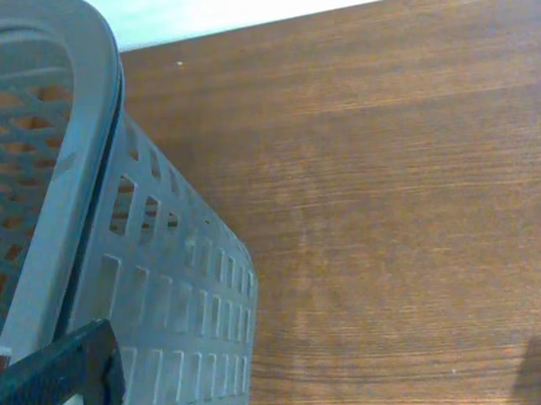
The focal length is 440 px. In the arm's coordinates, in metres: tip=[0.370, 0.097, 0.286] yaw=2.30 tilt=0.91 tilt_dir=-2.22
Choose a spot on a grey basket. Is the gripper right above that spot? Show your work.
Grey basket: at (63, 234)
Going straight down, the gripper lands at: (420, 374)
Gap right in the picture ~ -0.094 m
Gap up in the picture ~ 0.036 m
Picture right, in the arm's axes = (cos(yaw), sin(yaw)) = (cos(2.30), sin(2.30)) = (-0.666, 0.746)
Picture up, in the arm's axes = (-sin(yaw), cos(yaw)) = (-0.746, -0.666)
Move = gap right * picture right + gap up * picture up = -0.094 * (-0.666, 0.746) + 0.036 * (-0.746, -0.666) = (0.036, -0.094) m
Goal = tip + move = (0.370, 0.097) + (0.036, -0.094) = (0.406, 0.003) m
Length of the move = sqrt(0.036**2 + (-0.094)**2) = 0.101 m
Lined up (within 0.02 m)? 0.101 >= 0.02, so no
